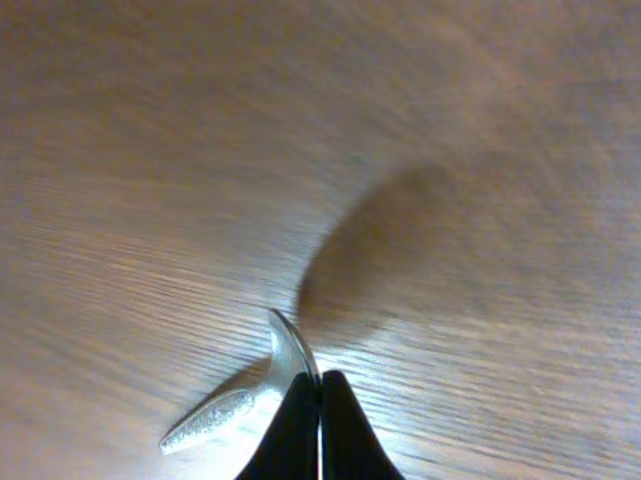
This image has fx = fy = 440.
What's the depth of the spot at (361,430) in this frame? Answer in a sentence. The estimated depth of the spot at (361,430) from the camera is 67 mm.
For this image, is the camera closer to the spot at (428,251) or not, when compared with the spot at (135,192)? Yes
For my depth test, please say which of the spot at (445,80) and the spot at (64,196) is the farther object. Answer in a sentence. Comparing the spot at (64,196) and the spot at (445,80), the more distant object is the spot at (64,196).
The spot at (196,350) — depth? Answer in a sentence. The depth at the spot at (196,350) is 144 mm.
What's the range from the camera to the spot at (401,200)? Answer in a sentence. The camera sees the spot at (401,200) at a depth of 91 mm.
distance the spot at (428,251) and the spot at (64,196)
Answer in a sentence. Taking depth into account, the spot at (428,251) and the spot at (64,196) are 118 mm apart.
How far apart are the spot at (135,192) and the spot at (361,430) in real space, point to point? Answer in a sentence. The direct distance between the spot at (135,192) and the spot at (361,430) works out to 95 mm.
